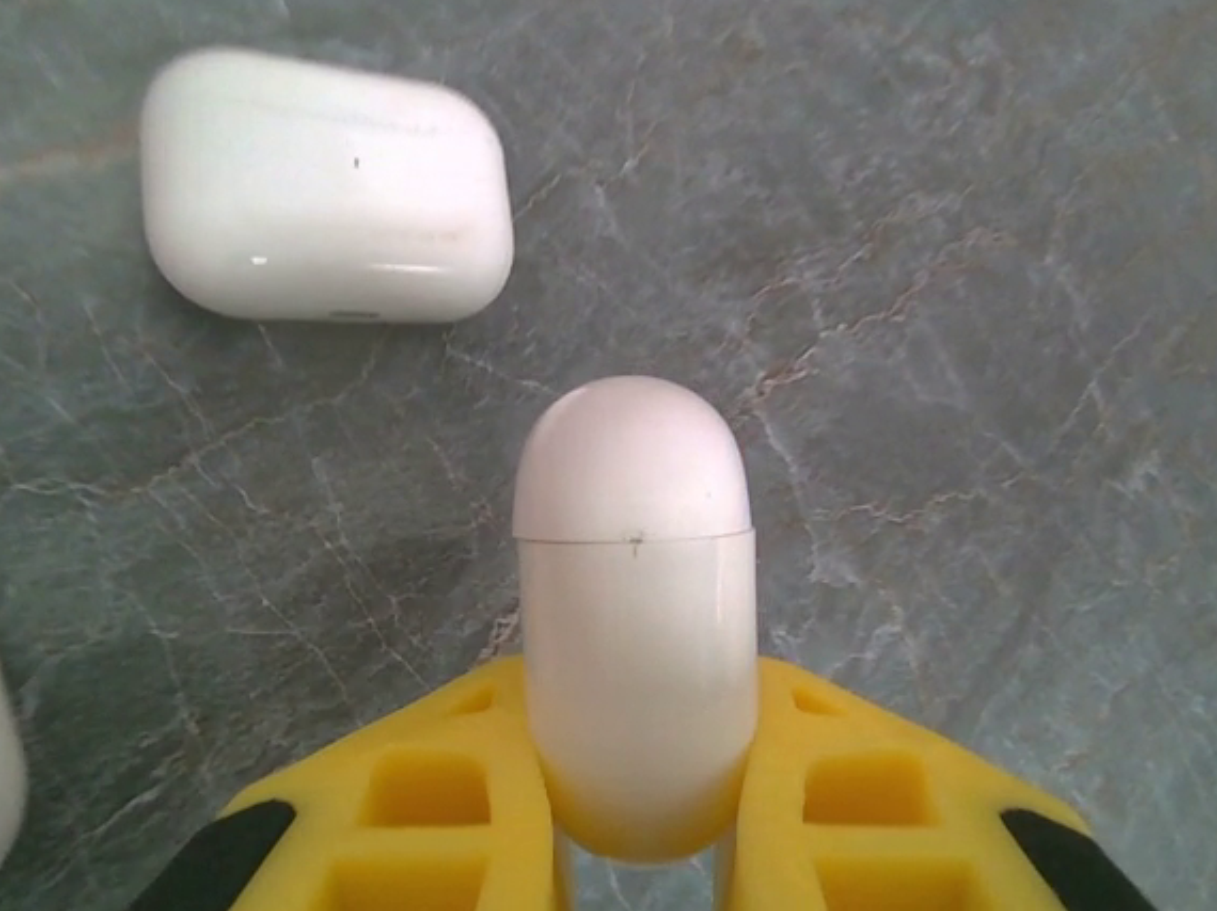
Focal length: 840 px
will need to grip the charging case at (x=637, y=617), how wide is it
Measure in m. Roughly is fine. 0.02
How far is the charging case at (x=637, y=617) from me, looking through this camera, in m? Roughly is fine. 0.07
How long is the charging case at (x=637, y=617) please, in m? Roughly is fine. 0.04
